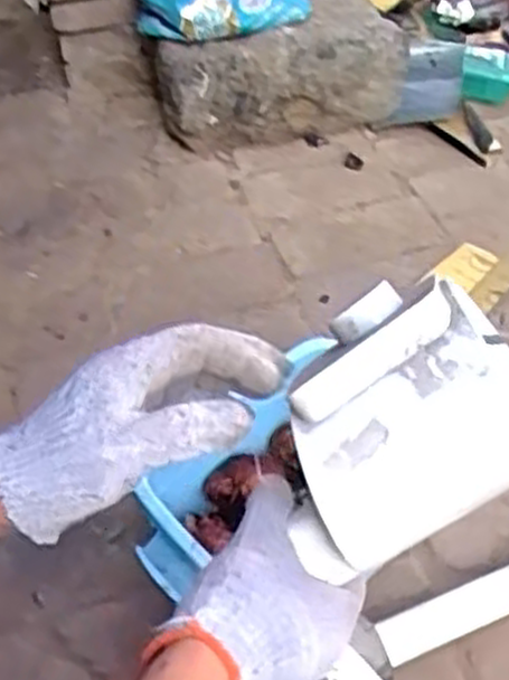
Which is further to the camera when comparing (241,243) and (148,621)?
(241,243)

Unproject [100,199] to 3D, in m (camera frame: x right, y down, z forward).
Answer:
(-0.243, -0.221, 1.374)

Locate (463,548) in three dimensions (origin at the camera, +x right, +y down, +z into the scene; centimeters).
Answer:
(21.2, 21.0, 93.3)

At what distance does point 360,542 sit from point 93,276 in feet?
2.911

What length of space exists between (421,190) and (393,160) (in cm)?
7.8

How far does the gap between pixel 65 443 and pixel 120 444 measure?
0.027m

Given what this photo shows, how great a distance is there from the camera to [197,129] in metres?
1.395

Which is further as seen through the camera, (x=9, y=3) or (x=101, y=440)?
(x=9, y=3)

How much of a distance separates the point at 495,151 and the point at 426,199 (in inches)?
6.37

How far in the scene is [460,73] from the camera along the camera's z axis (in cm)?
155.4

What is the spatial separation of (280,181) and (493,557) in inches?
27.64

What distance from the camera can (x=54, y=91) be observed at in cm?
160.0

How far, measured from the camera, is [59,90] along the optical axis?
159.2 cm

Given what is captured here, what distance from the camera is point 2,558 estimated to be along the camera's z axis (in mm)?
940

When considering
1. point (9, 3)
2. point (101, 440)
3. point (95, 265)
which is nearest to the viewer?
point (101, 440)

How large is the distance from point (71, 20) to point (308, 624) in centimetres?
130.9

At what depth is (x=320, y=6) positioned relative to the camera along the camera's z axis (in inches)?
58.61

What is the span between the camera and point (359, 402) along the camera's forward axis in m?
0.426

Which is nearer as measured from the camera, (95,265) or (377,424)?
(377,424)

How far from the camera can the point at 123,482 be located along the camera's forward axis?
408 millimetres

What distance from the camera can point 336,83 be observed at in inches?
55.73

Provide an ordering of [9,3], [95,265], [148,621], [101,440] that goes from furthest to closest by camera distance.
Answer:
1. [9,3]
2. [95,265]
3. [148,621]
4. [101,440]

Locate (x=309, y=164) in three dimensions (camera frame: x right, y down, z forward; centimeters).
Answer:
(9.1, -28.9, 144.6)
